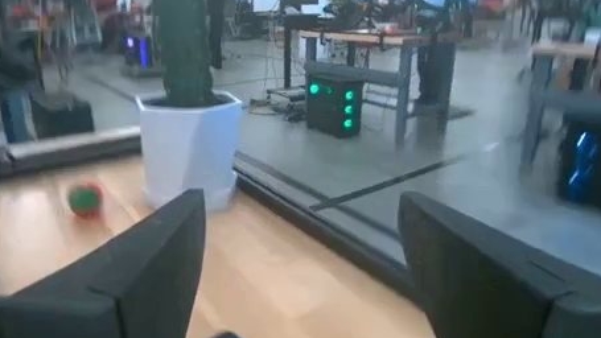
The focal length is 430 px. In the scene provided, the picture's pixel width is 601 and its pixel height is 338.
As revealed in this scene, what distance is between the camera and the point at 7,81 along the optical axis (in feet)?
1.658

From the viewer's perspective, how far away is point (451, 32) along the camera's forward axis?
346.4 centimetres

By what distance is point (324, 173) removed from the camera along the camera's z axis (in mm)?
2941

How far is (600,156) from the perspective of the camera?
242.2 cm

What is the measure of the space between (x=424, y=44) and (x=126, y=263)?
11.272ft

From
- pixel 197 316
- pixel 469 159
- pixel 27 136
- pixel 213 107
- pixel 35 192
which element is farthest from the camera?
pixel 469 159

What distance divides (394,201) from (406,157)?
751 millimetres

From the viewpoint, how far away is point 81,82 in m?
4.187

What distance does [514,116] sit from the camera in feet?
13.785

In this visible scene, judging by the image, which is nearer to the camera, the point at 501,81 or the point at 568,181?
the point at 568,181

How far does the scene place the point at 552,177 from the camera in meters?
2.931

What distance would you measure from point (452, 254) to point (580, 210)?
2861 mm

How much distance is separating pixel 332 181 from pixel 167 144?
233.6 cm

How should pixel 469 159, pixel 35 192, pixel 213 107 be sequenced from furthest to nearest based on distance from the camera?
pixel 469 159, pixel 35 192, pixel 213 107

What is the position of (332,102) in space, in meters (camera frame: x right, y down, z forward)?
(0.260, -0.564, 3.637)

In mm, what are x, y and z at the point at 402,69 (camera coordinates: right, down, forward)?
(785, -779, 3381)

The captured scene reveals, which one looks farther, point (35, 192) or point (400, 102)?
point (400, 102)

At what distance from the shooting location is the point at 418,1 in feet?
11.119

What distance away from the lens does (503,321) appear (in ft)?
0.233

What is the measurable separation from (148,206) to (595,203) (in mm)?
2659

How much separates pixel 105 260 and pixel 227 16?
4.581 m

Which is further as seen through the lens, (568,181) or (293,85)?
(293,85)

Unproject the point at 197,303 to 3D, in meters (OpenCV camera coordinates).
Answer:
(-0.094, 0.122, 0.390)
